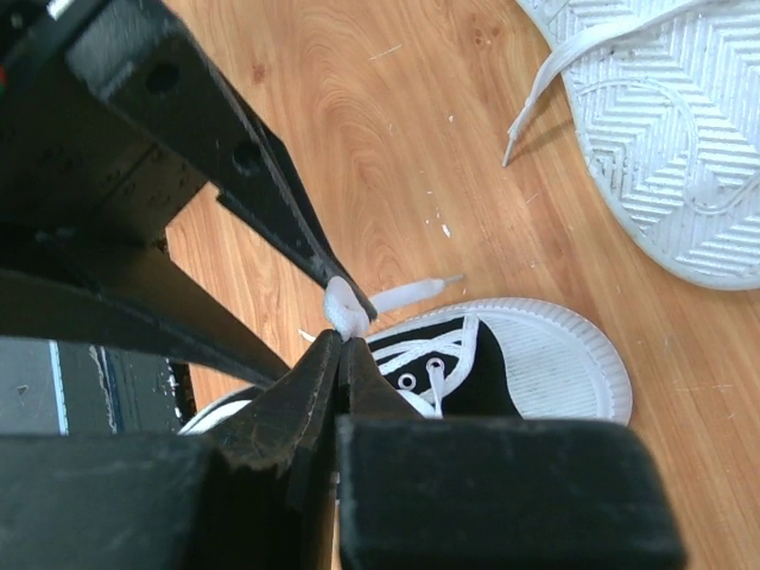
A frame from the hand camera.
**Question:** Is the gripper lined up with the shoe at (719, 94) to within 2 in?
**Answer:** no

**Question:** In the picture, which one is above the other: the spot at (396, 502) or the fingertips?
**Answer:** the fingertips

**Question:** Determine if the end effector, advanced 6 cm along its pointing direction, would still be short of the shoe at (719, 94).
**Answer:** yes

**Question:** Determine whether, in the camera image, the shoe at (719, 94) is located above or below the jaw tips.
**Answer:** above

